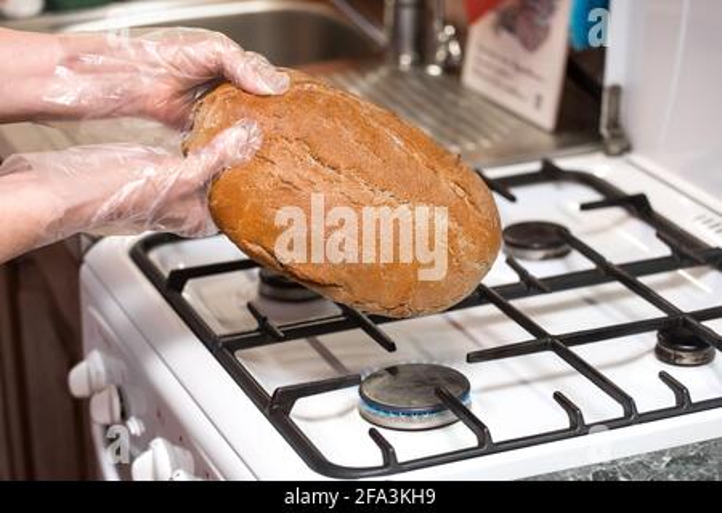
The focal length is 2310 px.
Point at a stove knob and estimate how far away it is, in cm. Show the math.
Location: (162, 462)
Endpoints: (130, 467), (191, 457)
Span in the image = √((191 - 130)² + (467 - 457)²) = 62 px
Actual span ≈ 5.2 cm
Distance from the camera = focal length · actual span / span in the image = 2310 · 5.2 / 62 = 193.7 cm
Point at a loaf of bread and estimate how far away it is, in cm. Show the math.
Location: (352, 199)
Endpoints: (194, 116), (486, 270)
Span in the image = √((486 - 194)² + (270 - 116)²) = 330 px
Actual span ≈ 26.7 cm
Distance from the camera = focal length · actual span / span in the image = 2310 · 26.7 / 330 = 186.9 cm
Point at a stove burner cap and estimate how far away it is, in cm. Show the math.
Location: (411, 396)
Endpoints: (360, 404), (469, 390)
Span in the image = √((469 - 360)² + (404 - 390)²) = 110 px
Actual span ≈ 8.9 cm
Distance from the camera = focal length · actual span / span in the image = 2310 · 8.9 / 110 = 186.9 cm
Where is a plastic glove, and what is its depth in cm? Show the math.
Location: (150, 74)
Endpoints: (47, 80), (284, 74)
Span in the image = √((284 - 47)² + (80 - 74)²) = 237 px
Actual span ≈ 20.6 cm
Distance from the camera = focal length · actual span / span in the image = 2310 · 20.6 / 237 = 200.8 cm
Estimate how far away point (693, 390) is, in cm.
190.9
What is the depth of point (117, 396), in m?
2.082
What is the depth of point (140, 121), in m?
2.039
